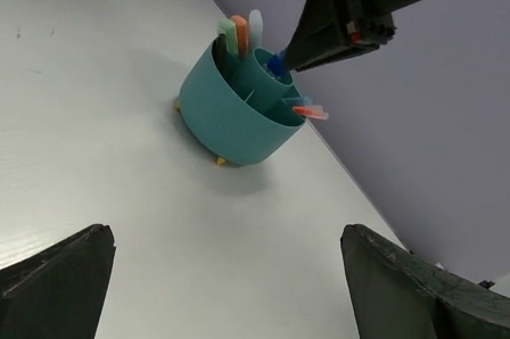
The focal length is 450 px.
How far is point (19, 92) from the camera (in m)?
0.42
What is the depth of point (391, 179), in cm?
79.8
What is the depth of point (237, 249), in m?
0.48
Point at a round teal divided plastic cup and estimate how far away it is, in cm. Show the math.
Pixel: (244, 134)
Edges: (186, 79), (289, 135)
Size in the image = √((289 - 186)² + (135 - 79)²) = 117 px
Actual size ≈ 13.9 cm
Depth = focal length × actual size / size in the image = 450 × 13.9 / 117 = 53.5 cm
